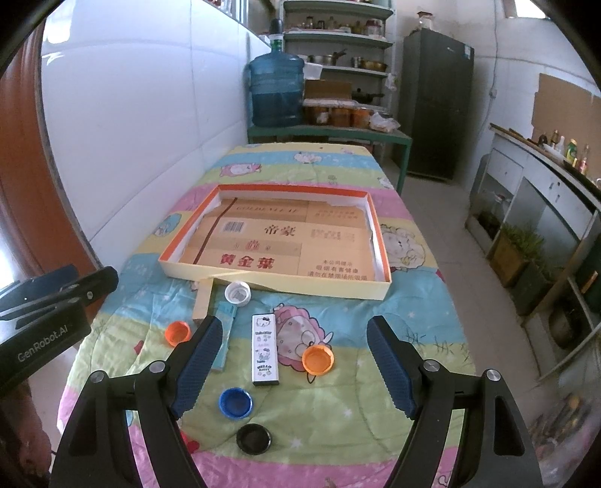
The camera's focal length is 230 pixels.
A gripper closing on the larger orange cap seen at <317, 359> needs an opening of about 3.2 centimeters.
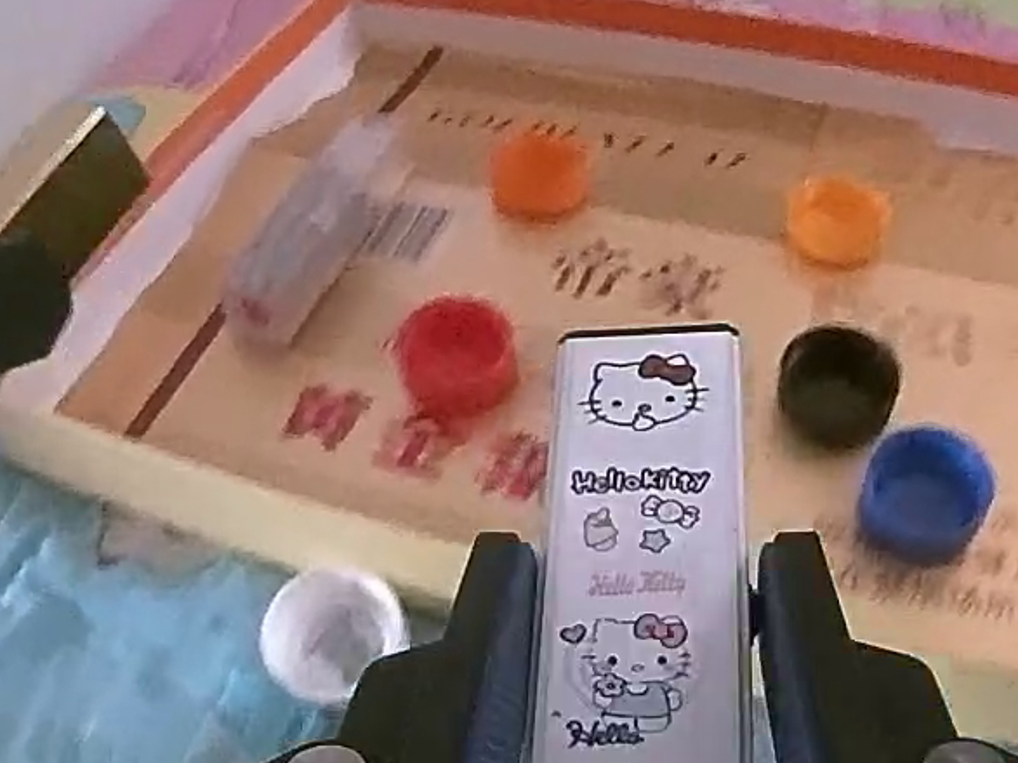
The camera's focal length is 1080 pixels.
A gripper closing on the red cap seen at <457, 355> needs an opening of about 3.0 centimeters.
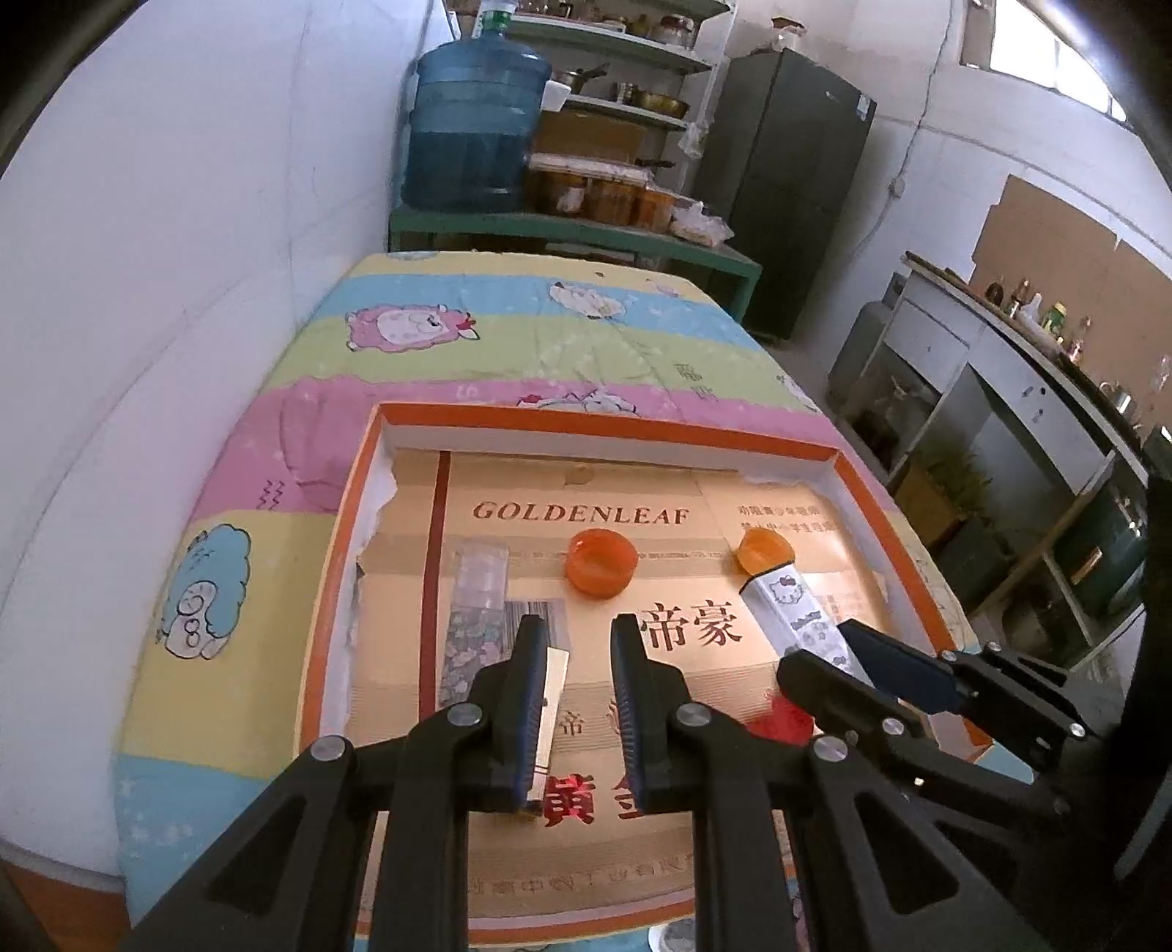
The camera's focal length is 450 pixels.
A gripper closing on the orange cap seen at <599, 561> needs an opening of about 3.0 centimeters.
